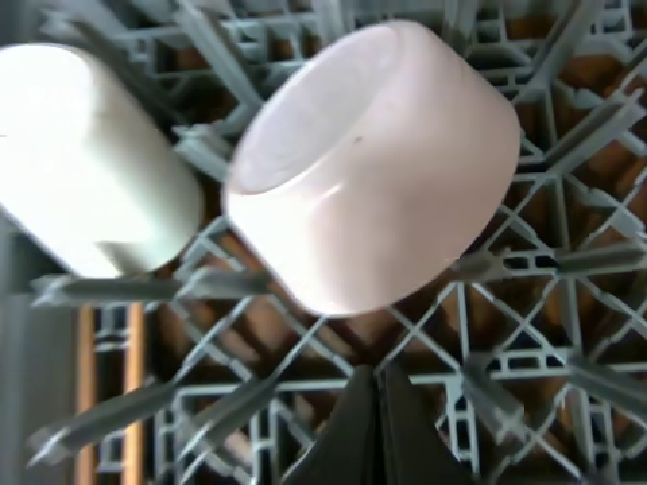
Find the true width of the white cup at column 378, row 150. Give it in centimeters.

9.6

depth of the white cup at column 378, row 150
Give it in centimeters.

12.8

